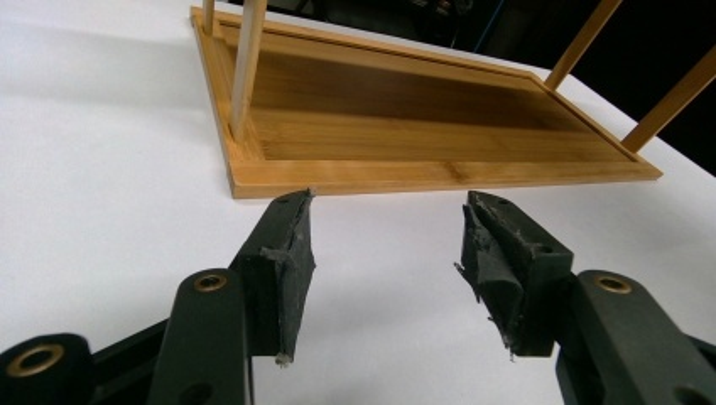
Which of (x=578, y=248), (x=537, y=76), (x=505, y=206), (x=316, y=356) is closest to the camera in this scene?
(x=505, y=206)

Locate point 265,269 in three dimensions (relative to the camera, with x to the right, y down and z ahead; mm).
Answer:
(-19, 13, 74)

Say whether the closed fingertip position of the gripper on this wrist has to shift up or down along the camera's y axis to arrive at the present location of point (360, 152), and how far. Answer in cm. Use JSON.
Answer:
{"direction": "up", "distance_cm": 4.2}

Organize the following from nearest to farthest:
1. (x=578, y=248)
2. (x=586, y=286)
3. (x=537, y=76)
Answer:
(x=586, y=286)
(x=578, y=248)
(x=537, y=76)

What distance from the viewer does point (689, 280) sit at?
28.3cm

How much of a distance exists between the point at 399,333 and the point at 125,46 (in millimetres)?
267

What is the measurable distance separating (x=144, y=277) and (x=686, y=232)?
446 mm

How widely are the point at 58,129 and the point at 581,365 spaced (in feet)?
0.782

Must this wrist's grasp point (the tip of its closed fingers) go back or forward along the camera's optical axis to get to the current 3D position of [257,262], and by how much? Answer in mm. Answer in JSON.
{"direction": "back", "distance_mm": 39}

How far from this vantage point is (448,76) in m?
0.417

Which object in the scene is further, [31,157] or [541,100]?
[541,100]

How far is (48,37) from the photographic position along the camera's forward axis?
0.773 feet

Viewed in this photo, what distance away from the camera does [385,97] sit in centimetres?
32.6

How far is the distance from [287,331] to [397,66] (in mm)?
357

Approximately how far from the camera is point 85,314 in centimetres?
13.0

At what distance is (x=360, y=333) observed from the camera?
0.160m

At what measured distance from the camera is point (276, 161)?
20.9cm

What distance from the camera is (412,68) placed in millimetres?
397

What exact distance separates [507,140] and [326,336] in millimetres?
272

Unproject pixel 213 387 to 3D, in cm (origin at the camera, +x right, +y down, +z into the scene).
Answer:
(-1.9, 2.5, 4.8)

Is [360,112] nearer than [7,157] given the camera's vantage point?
No

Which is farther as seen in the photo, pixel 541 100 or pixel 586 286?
pixel 541 100

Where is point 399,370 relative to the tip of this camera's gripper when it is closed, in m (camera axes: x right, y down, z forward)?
(0.008, 0.063, 0.041)

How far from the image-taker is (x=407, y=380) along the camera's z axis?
0.152 metres

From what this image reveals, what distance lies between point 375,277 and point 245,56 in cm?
12.7

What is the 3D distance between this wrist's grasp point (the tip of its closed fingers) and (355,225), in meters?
0.094

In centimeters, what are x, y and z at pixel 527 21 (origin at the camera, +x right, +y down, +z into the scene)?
(78.1, -83.8, 167.6)
